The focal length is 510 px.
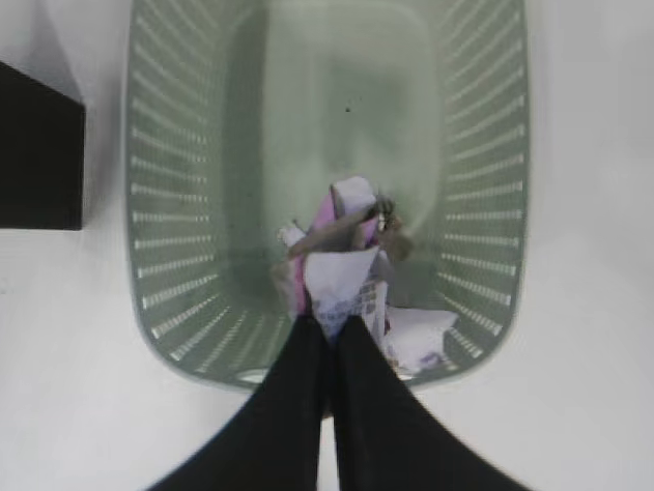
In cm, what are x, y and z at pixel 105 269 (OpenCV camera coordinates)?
(-12.4, 1.3, 28.7)

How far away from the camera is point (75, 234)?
0.29m

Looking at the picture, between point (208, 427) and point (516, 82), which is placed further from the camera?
point (208, 427)

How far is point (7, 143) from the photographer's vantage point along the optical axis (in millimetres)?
221

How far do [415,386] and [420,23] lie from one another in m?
0.20

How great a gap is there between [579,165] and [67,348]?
30.2 cm

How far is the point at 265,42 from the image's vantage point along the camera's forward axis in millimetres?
284

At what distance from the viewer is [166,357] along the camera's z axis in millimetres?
195

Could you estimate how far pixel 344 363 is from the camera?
0.10 metres

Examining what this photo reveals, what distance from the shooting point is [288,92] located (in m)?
0.28

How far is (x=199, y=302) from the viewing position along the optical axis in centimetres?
24.7

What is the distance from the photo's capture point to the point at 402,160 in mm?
283

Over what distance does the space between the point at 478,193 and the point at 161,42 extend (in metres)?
0.16

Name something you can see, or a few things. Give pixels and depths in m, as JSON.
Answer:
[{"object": "basket", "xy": [162, 246], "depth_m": 0.222}]

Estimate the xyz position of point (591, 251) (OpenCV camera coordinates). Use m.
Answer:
(0.147, 0.003, 0.283)

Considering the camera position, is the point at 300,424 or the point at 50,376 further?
the point at 50,376

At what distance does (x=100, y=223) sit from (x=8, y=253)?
0.05 meters

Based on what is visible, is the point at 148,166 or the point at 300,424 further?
the point at 148,166
